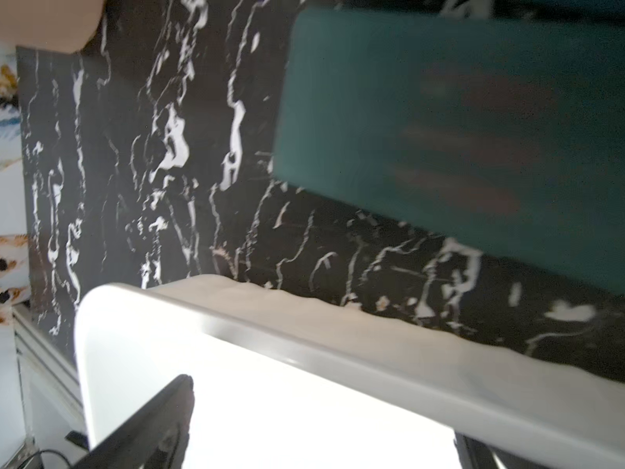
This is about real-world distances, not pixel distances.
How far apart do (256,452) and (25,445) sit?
51.3 centimetres

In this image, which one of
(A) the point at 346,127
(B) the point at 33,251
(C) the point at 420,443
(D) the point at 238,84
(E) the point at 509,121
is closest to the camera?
(E) the point at 509,121

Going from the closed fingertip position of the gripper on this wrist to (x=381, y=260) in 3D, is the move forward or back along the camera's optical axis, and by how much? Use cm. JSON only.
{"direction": "forward", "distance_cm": 3.9}

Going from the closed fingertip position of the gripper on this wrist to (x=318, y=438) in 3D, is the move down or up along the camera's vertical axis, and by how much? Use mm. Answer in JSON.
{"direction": "down", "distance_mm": 63}

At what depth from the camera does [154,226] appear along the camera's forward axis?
0.21 m

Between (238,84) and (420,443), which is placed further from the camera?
(238,84)

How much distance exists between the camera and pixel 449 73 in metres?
0.09

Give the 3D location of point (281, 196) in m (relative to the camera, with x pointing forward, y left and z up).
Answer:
(0.153, 0.018, 0.020)

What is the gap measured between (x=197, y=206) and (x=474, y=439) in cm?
18.3

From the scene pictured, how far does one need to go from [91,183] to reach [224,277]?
0.16 meters

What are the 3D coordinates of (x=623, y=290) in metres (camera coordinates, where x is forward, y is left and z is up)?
(0.078, -0.097, -0.016)

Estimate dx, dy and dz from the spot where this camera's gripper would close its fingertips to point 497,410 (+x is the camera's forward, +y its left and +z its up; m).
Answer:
(-0.026, -0.046, 0.008)

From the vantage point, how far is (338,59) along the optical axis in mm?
102

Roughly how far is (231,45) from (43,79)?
210mm

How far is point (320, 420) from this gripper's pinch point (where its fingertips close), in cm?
7.8

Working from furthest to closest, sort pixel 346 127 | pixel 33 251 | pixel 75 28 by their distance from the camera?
pixel 33 251 > pixel 75 28 > pixel 346 127

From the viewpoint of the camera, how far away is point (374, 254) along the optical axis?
0.13m

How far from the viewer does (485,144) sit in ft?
0.28

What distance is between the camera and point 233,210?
0.558ft

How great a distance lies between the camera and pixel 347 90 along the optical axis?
0.336 feet

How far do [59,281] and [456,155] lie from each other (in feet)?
1.25

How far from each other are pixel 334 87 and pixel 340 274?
0.09 meters

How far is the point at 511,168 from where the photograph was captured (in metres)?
0.09

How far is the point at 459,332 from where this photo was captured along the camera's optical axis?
122 millimetres

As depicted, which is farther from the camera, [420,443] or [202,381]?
[202,381]

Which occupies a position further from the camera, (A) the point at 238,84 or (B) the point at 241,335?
(A) the point at 238,84

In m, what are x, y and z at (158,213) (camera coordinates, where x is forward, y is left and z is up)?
(0.202, 0.116, 0.014)
